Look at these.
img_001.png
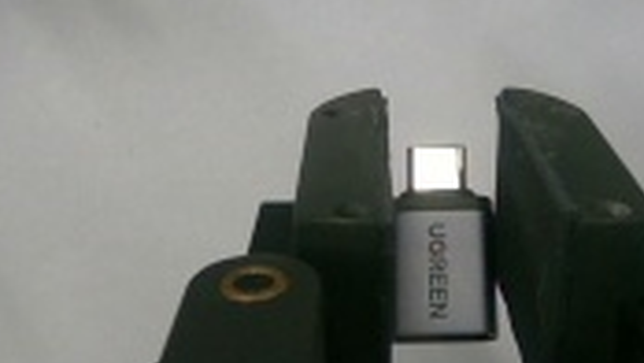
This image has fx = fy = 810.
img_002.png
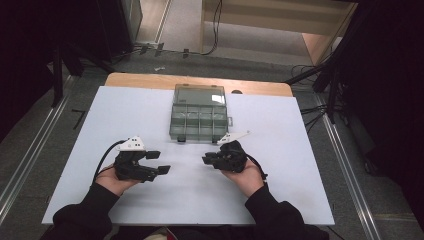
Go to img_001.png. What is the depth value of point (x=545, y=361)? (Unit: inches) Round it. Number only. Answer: 3
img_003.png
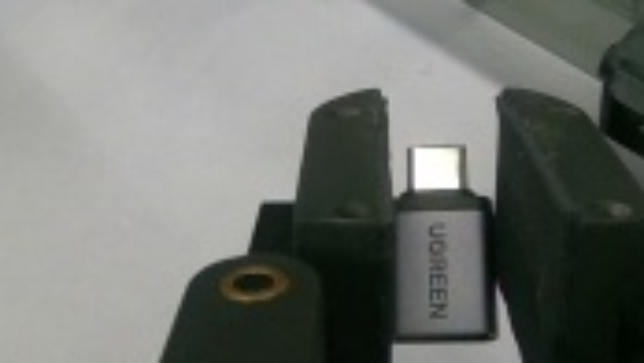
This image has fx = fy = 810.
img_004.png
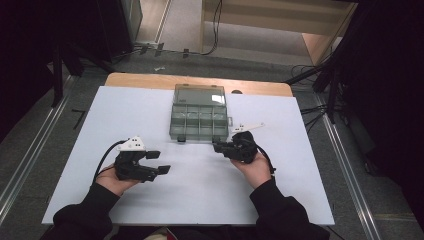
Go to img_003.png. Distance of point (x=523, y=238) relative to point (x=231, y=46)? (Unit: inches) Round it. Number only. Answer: 5
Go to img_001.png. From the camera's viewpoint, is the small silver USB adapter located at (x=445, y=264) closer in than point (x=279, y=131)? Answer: yes
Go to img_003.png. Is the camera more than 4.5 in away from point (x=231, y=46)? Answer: yes
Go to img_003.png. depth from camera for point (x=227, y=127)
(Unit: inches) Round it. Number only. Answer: 8
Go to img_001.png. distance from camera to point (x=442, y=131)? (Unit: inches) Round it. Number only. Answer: 6
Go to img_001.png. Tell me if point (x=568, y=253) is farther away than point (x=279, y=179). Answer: no
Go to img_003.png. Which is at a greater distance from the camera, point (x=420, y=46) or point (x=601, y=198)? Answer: point (x=420, y=46)
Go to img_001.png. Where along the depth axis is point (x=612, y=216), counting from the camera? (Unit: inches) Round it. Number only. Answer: 3
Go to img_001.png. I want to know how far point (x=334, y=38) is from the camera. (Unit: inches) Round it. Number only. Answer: 7
